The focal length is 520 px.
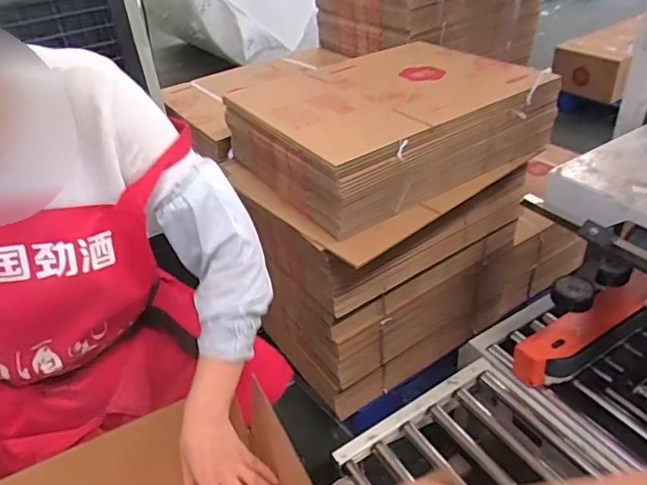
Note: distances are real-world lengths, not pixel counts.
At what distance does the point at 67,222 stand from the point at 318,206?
0.701 meters

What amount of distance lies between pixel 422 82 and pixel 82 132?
1.064 meters

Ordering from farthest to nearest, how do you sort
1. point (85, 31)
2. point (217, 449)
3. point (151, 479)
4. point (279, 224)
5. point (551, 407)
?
point (85, 31)
point (279, 224)
point (551, 407)
point (151, 479)
point (217, 449)

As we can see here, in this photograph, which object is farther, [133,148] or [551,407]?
[551,407]

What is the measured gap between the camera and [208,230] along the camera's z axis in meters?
0.636

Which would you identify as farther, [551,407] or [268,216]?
[268,216]

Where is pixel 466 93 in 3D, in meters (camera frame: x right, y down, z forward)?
(0.352, -0.366, 1.287)

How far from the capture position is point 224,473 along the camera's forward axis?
68.7 cm

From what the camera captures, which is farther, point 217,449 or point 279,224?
point 279,224

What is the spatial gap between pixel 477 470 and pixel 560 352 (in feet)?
1.044

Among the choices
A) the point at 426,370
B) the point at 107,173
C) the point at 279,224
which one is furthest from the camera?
the point at 426,370

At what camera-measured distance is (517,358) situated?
47.80 inches

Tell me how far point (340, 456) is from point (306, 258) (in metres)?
0.462

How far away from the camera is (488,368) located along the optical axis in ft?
4.181

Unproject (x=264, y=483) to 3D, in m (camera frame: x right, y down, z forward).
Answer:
(-0.080, 0.326, 0.707)

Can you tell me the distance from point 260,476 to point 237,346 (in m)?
0.191

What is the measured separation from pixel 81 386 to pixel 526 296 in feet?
5.641

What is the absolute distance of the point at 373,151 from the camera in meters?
1.093

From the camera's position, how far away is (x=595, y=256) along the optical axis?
108.9cm

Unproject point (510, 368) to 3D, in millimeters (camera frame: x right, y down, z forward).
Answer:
(445, 301, 1248)

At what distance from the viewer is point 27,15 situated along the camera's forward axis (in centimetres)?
139.7

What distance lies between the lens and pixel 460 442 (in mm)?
1116

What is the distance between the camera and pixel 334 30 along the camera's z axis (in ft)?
6.905
